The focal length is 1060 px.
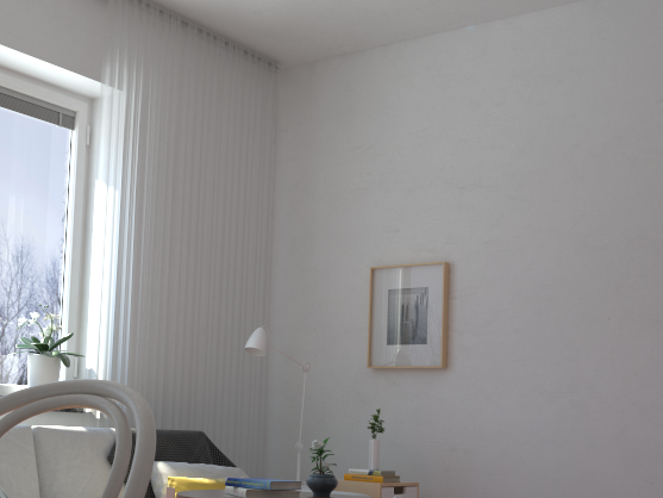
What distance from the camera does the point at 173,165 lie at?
17.0 feet

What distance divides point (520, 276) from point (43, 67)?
241cm

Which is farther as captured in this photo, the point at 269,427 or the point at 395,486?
the point at 269,427

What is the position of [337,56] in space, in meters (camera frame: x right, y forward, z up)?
(0.03, 5.92, 1.05)

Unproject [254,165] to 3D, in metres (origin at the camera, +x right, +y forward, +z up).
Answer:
(-0.42, 5.76, 0.45)

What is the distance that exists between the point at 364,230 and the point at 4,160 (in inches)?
74.9

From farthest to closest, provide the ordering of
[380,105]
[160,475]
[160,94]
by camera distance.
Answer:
1. [380,105]
2. [160,94]
3. [160,475]

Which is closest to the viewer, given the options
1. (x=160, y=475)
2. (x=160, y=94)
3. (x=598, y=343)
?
(x=160, y=475)

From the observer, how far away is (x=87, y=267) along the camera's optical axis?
5.04 metres

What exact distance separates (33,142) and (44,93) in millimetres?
235

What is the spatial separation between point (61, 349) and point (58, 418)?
0.46 meters

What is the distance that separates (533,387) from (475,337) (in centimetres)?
39

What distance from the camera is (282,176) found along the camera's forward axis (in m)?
6.00

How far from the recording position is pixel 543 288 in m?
5.02

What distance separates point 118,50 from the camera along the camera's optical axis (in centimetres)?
494

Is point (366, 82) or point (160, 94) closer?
point (160, 94)

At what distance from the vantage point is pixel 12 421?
1294 mm

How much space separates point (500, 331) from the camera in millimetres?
5102

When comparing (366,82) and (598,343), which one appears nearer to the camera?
(598,343)

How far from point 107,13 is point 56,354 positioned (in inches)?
63.1

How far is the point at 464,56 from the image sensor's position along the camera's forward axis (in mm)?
5461

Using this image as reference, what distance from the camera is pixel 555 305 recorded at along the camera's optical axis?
497 cm

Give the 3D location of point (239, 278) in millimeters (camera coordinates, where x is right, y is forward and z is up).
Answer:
(-485, 5571, -154)
